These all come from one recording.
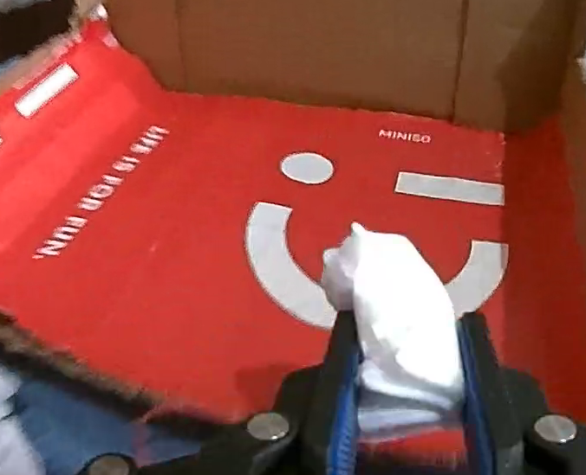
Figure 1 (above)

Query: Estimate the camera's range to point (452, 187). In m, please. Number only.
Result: 0.304
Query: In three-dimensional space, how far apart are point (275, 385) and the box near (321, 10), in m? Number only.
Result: 0.246
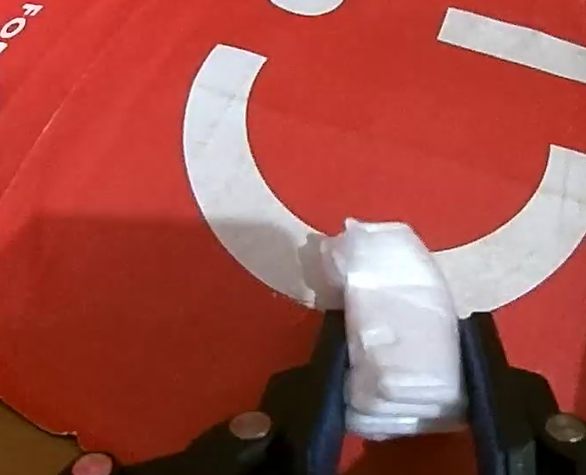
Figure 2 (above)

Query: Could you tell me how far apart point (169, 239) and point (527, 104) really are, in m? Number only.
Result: 0.123
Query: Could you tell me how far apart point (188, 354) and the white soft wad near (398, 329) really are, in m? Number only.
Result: 0.055
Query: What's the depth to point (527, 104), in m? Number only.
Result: 0.162
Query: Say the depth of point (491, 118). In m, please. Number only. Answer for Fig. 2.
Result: 0.160
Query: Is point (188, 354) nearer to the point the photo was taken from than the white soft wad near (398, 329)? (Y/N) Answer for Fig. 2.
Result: N
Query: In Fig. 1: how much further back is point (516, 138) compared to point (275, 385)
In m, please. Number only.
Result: 0.127
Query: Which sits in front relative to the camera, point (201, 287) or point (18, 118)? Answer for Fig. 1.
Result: point (201, 287)
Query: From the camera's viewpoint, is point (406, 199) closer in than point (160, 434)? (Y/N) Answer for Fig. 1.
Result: N
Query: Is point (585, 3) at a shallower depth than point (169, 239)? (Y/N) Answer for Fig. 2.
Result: N
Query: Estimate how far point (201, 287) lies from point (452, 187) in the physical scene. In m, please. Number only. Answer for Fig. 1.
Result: 0.157
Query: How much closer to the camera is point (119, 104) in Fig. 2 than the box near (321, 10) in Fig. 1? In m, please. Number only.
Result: 0.164
